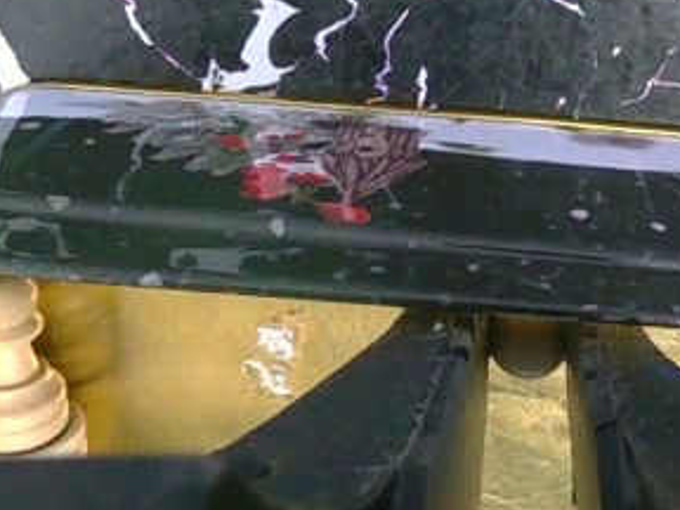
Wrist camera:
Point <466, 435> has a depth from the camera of 3.9 inches.
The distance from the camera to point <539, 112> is 6.0 inches.
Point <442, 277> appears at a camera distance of 4.4 inches.
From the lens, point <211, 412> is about 7.2 inches away.
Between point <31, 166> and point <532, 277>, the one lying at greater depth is point <31, 166>.
